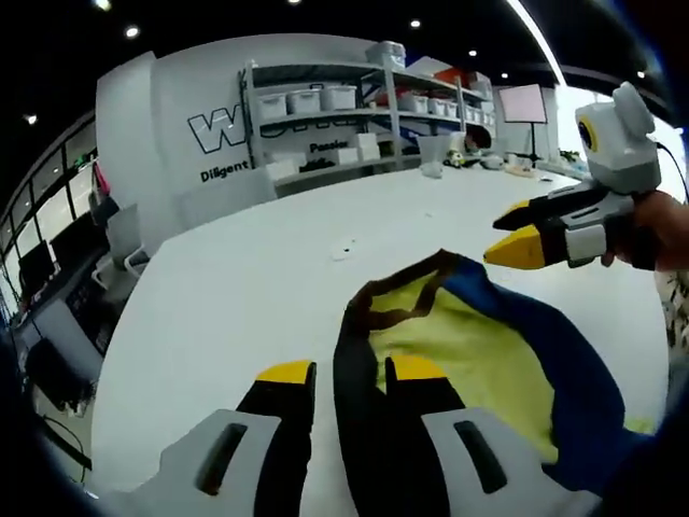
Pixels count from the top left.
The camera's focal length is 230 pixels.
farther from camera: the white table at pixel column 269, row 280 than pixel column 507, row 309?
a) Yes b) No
a)
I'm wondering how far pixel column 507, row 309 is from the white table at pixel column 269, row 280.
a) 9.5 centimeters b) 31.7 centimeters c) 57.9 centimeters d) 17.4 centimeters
b)
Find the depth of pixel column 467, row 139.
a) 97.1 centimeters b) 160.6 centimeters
b)
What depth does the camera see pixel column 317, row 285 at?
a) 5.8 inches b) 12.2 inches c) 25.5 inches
b)
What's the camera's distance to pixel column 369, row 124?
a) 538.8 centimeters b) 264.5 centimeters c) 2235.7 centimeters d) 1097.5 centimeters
b)
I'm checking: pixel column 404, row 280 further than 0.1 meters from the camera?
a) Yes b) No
a)
